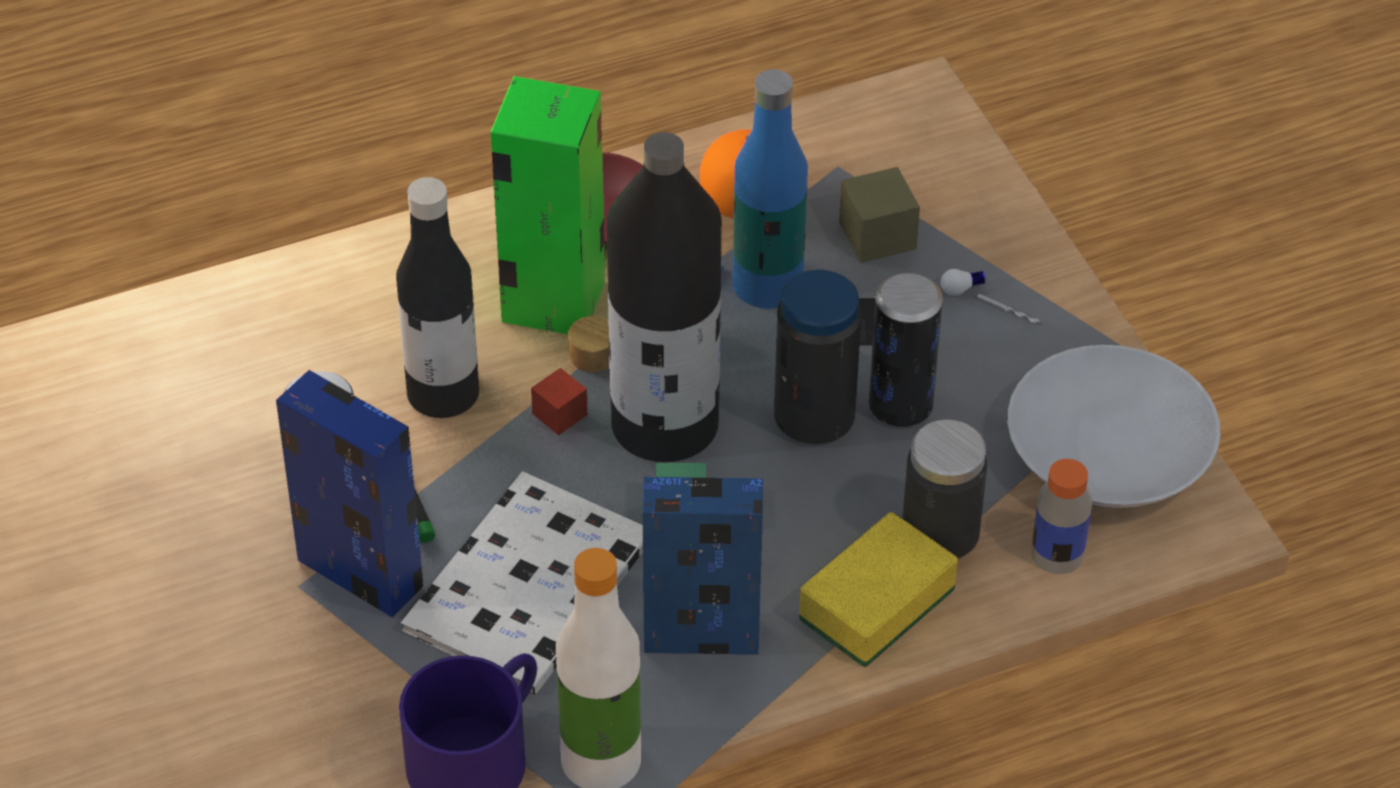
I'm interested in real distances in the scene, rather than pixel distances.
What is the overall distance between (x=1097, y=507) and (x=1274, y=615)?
0.789m

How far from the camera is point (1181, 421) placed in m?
2.655

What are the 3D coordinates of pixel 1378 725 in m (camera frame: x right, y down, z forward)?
(0.674, 0.329, 3.253)

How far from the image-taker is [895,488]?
8.616 ft

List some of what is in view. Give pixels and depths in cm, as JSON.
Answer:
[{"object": "bowl", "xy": [1116, 422], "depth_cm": 266.9}]

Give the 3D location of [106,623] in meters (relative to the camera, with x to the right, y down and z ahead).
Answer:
(-0.459, 0.177, 2.532)

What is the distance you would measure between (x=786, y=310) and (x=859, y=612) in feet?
0.811

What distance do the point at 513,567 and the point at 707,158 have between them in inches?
17.31

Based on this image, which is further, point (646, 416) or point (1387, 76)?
point (1387, 76)

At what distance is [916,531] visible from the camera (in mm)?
2546

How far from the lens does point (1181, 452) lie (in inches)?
103.89

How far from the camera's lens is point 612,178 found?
2.845 meters

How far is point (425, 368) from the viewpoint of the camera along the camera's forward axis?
8.634ft

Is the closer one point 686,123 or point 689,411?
point 689,411

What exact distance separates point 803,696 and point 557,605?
0.671 ft

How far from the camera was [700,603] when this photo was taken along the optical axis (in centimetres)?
246.7

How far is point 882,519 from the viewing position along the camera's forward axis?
2.554 meters

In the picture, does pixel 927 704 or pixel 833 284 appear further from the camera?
pixel 927 704
